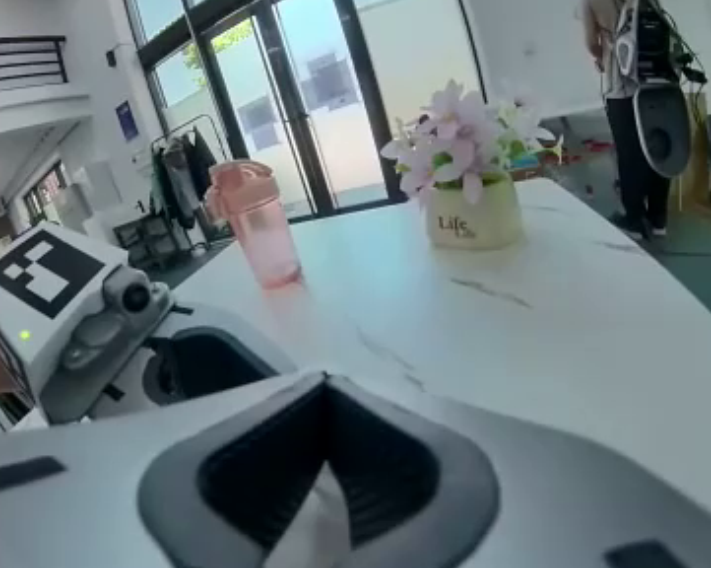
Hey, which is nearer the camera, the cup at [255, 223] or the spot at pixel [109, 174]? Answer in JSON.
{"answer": "cup at [255, 223]"}
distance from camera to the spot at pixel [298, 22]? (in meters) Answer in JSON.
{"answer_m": 2.068}
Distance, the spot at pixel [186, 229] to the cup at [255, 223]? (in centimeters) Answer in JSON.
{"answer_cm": 335.6}
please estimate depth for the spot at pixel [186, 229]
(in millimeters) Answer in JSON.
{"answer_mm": 3128}
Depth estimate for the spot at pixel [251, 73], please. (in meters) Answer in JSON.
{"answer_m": 2.404}
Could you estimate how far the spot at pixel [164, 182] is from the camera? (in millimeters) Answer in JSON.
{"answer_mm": 2698}
